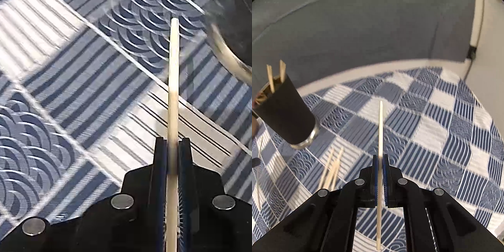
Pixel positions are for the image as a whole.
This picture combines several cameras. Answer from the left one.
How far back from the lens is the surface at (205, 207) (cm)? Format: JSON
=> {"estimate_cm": 7.8}
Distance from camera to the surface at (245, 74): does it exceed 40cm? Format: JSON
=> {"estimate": false}
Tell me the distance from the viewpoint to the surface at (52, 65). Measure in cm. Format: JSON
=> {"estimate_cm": 21.0}
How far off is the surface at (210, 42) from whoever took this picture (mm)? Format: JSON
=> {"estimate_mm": 211}
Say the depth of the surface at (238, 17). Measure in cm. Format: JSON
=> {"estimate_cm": 16.7}
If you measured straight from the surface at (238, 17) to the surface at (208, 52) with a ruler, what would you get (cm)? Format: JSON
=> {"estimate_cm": 4.6}
